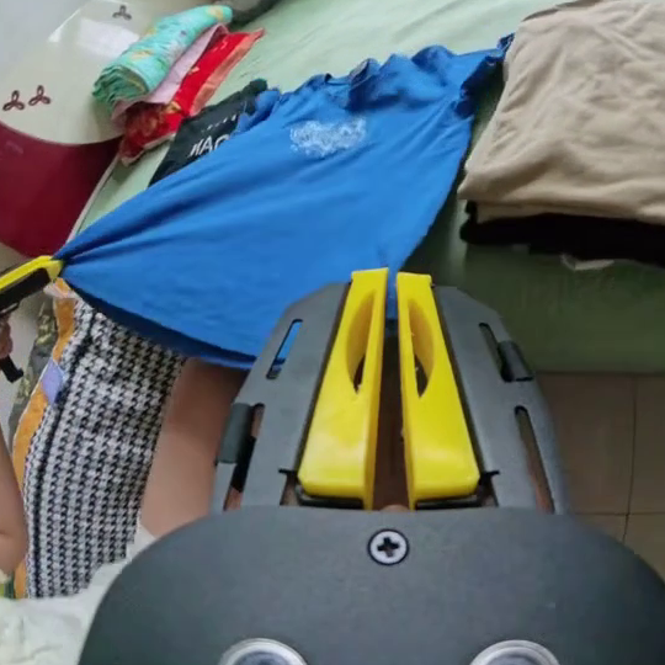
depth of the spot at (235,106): 70.4 cm
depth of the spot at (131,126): 109.5 cm
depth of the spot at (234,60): 108.7 cm
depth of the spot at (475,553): 4.6 cm
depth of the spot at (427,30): 56.6 cm
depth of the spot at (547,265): 30.6 cm
